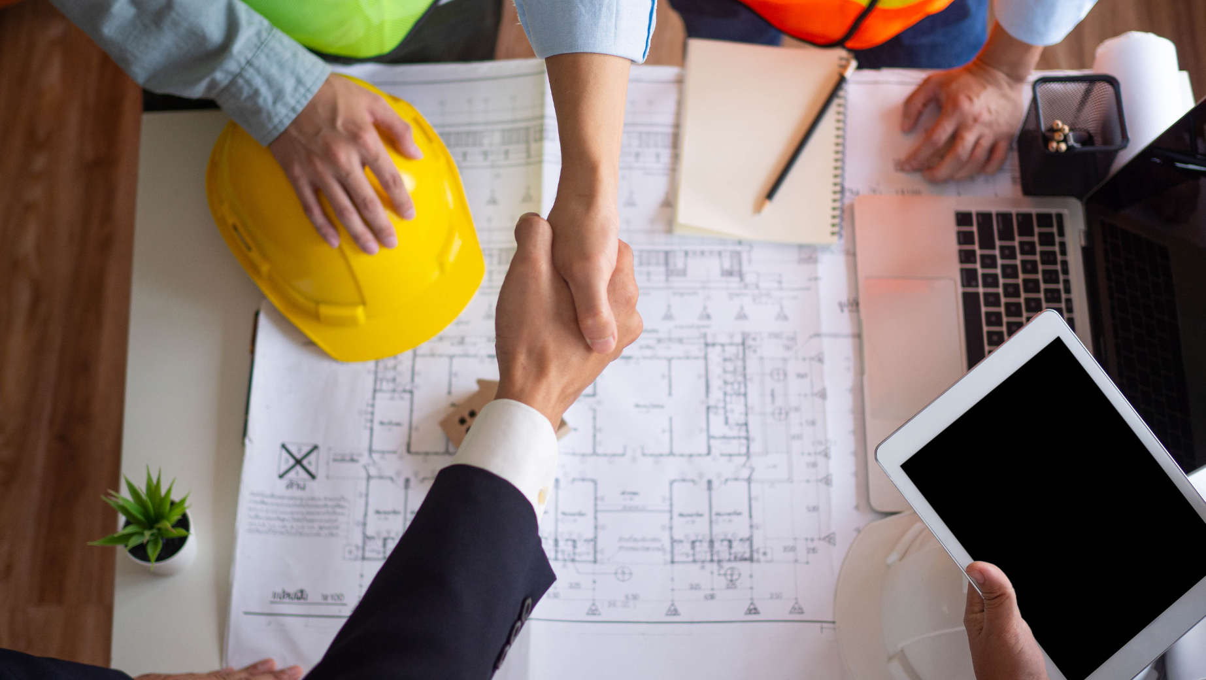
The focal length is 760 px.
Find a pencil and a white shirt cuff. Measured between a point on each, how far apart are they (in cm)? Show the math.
Pencil: pixel (808, 134), depth ≈ 75.4 cm
White shirt cuff: pixel (513, 448), depth ≈ 50.7 cm
Offset across the image ≈ 38.3 cm
Depth offset = 75.4 − 50.7 = 24.7 cm
Straight-line distance = √(offset across the image² + depth offset²) = √(38.3² + 24.7²) = 45.6 cm
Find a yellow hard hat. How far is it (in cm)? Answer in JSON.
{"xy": [348, 274], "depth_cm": 66.5}
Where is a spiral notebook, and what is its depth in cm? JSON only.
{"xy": [759, 142], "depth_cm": 75.9}
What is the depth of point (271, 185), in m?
0.664
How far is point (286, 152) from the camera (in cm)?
66.9
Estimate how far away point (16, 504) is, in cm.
102.3
